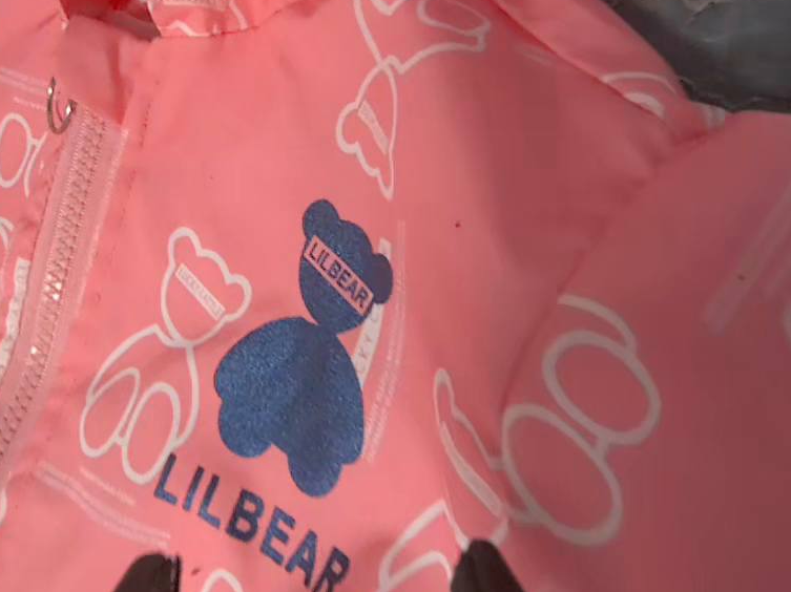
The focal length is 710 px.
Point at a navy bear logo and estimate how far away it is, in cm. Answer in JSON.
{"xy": [295, 362], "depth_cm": 19.5}
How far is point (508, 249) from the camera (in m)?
0.155
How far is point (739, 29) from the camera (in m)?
0.183
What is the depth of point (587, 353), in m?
0.142
